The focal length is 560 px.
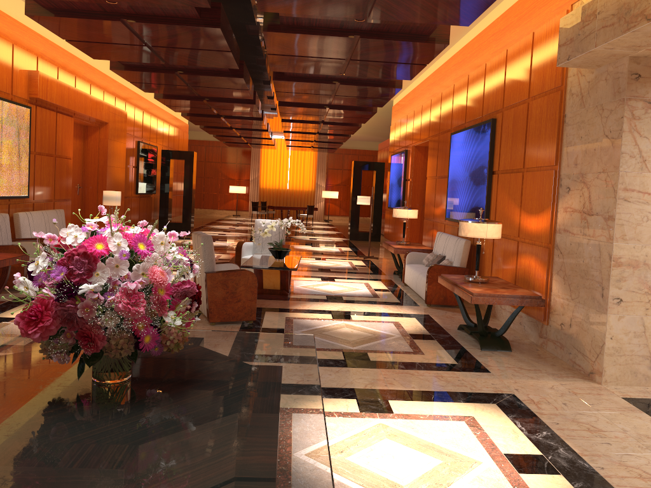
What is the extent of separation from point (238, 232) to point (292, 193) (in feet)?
35.8

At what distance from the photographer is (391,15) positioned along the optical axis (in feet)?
18.4

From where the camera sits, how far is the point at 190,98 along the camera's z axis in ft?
39.6

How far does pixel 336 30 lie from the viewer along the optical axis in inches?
255

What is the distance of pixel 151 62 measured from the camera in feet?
27.7

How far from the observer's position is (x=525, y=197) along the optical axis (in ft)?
20.9

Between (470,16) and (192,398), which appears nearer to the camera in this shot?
(192,398)

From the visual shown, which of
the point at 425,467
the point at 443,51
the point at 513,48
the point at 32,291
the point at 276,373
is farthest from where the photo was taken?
the point at 443,51

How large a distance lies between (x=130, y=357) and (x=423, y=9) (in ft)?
14.7

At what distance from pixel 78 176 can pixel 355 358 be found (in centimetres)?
925

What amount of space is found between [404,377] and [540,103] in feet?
11.2

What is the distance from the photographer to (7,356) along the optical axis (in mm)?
2333

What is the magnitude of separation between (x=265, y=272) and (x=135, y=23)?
3.42m

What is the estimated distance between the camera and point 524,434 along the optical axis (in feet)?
12.0

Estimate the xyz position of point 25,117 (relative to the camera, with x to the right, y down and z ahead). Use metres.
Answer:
(-4.68, -1.63, 8.79)

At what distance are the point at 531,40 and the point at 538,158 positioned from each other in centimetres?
143

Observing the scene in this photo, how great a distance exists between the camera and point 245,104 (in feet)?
40.1

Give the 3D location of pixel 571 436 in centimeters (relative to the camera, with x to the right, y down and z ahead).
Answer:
(159, 140, 365)

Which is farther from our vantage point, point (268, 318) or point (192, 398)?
point (268, 318)

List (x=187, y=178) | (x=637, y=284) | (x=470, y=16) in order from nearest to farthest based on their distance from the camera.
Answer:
1. (x=637, y=284)
2. (x=470, y=16)
3. (x=187, y=178)

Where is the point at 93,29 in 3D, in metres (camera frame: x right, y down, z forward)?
(-2.77, -2.30, 6.75)

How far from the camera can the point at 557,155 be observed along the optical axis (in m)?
5.70

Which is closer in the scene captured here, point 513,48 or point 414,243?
point 513,48
